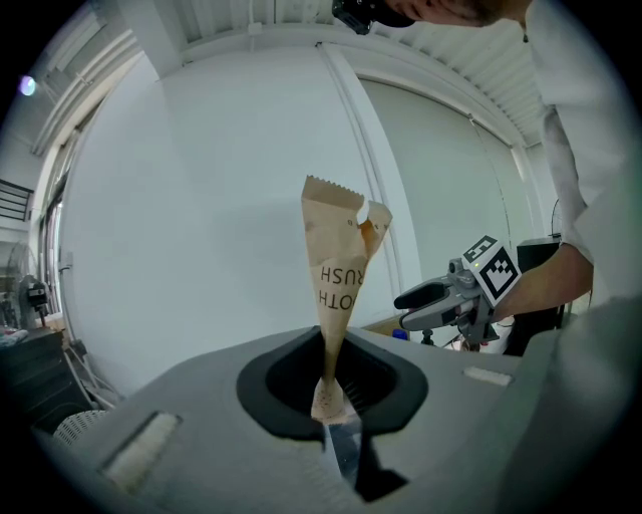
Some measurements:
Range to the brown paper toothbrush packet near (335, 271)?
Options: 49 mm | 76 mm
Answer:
76 mm
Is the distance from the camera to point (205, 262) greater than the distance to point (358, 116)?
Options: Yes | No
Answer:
No
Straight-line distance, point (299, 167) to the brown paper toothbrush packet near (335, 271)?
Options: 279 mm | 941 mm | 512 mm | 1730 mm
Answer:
512 mm
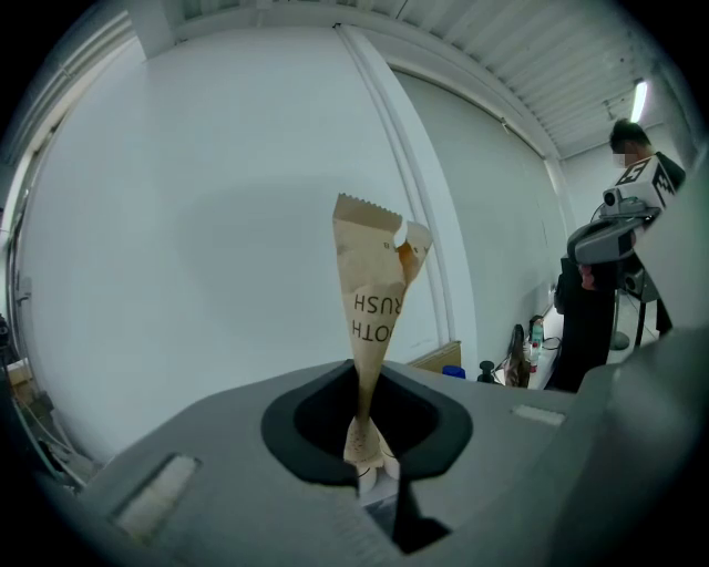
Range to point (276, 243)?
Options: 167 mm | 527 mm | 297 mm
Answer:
297 mm
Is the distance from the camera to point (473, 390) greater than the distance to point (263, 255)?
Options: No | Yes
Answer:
No
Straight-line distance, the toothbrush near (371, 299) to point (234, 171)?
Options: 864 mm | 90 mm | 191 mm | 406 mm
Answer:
406 mm
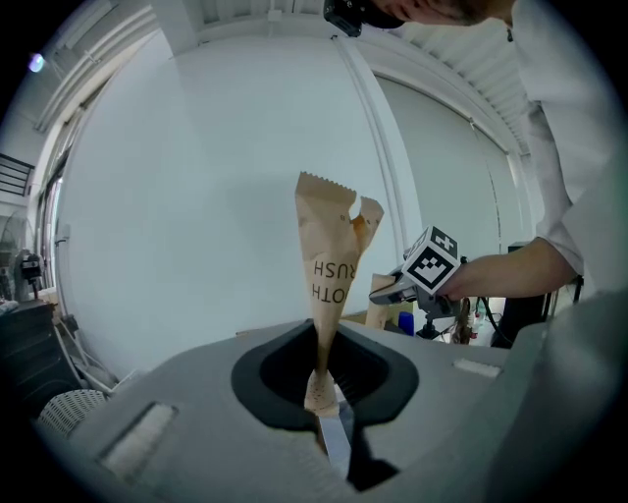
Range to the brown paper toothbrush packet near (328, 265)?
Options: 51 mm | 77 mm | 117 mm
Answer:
77 mm
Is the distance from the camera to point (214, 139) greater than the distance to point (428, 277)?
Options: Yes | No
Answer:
Yes
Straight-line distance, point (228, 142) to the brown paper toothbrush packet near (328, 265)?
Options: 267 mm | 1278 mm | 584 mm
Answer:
584 mm
